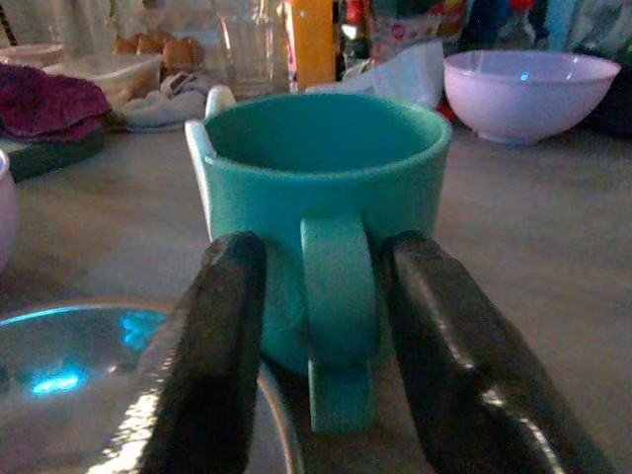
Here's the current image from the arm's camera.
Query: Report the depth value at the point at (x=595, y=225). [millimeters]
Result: approximately 237 millimeters
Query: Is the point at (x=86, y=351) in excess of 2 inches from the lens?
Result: yes
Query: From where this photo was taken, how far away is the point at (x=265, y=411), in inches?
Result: approximately 4.1 inches
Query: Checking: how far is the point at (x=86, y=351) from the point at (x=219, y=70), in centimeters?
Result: approximately 57.7 centimeters
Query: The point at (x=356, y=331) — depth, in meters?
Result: approximately 0.080 meters
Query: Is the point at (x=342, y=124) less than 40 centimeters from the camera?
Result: yes
